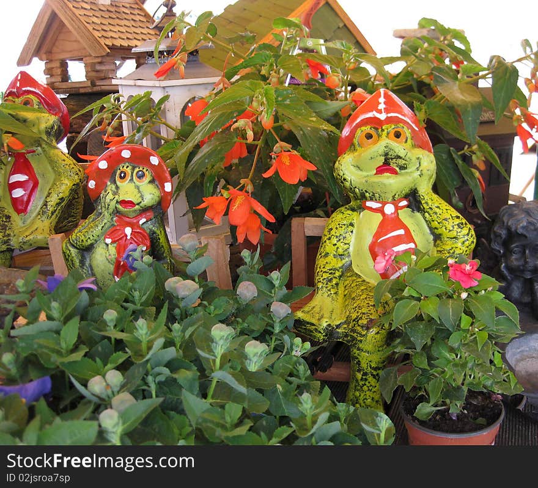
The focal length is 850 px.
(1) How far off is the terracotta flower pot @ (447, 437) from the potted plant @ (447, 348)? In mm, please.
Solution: Straight line: 96 mm.
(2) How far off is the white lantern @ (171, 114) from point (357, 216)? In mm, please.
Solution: Straight line: 355 mm.
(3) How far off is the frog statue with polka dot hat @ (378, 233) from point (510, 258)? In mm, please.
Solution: Straight line: 184 mm.
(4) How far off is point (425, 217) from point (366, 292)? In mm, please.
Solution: Straight line: 114 mm.
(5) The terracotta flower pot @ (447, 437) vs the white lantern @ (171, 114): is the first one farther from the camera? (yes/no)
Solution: no
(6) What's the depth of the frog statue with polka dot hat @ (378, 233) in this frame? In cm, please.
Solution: Somewhere near 97.7 cm.
